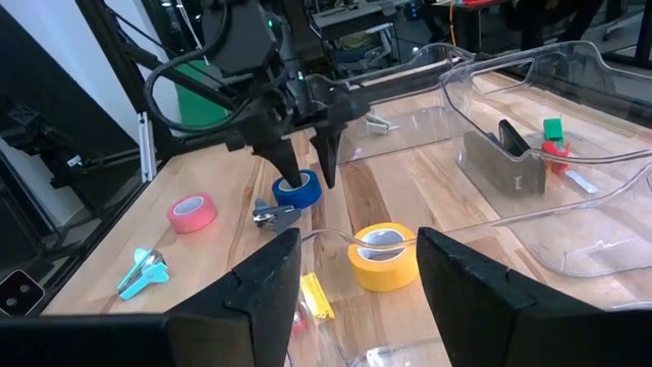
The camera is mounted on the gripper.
- The pink tape roll seen at (194, 210) is fixed in place; which horizontal direction should the blue tape roll seen at (302, 197) be shifted to reach it?
- left
- Going by the photo, to move the yellow tape roll seen at (385, 269) to where the pink tape roll seen at (194, 210) is, would you go right or left?
- left
- Okay, so there's the yellow tape roll seen at (385, 269). Is the pink tape roll seen at (194, 210) farther from the camera than that, or closer?
- farther
- Compared with the blue tape roll seen at (302, 197), is the yellow tape roll seen at (385, 269) farther from the camera or closer to it?
- closer
- is the blue tape roll seen at (302, 197) down or up from the yellow tape roll seen at (385, 269) in the frame
- up
- Relative to the photo, should the pink tape roll seen at (194, 210) be pushed down or up so it arrives at the yellow tape roll seen at (385, 269)?
- down
